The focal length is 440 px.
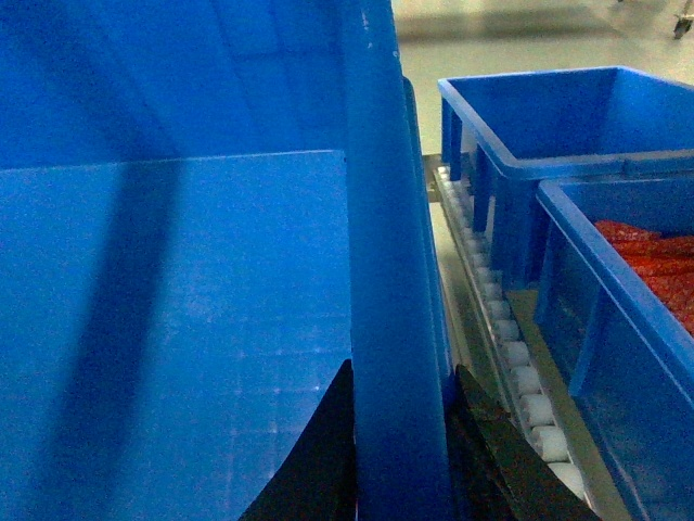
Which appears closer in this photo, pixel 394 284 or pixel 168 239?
pixel 394 284

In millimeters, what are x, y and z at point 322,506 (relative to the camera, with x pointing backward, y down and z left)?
(-62, 34, 4)

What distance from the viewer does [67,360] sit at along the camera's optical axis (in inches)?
9.80

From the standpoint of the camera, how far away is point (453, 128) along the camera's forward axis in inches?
25.99

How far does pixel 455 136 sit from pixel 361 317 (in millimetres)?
628

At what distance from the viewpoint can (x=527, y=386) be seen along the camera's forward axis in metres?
0.455

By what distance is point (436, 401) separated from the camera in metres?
0.073

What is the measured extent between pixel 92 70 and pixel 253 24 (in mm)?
98

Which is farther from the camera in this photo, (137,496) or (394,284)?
(137,496)

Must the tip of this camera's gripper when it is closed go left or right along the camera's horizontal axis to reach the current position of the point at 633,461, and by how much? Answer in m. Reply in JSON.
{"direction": "right", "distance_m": 0.202}

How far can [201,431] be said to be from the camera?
0.227m

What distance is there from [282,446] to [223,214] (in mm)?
150

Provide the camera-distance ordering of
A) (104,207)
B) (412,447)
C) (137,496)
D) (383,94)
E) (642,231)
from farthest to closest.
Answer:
(642,231) > (104,207) > (137,496) > (383,94) > (412,447)

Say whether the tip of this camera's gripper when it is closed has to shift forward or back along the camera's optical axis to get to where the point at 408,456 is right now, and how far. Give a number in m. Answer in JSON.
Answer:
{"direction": "back", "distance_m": 0.030}

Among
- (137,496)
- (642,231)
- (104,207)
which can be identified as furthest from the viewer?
(642,231)

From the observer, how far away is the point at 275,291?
263mm

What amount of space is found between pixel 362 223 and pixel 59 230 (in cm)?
27.6

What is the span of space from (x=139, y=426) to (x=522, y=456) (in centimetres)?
22.0

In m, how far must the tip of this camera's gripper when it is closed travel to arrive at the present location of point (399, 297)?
0.025

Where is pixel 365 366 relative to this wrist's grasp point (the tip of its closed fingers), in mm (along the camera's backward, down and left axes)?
(25, -6, 7)

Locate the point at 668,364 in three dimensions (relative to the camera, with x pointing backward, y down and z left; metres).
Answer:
(-0.246, 0.053, -0.178)

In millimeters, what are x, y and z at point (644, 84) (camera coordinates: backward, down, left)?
(-746, -323, -501)

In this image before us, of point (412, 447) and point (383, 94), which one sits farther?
point (383, 94)

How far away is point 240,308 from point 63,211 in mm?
147

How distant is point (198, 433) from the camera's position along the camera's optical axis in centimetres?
22.6

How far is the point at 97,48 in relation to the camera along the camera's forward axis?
0.730 feet

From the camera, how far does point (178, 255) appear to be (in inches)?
10.89
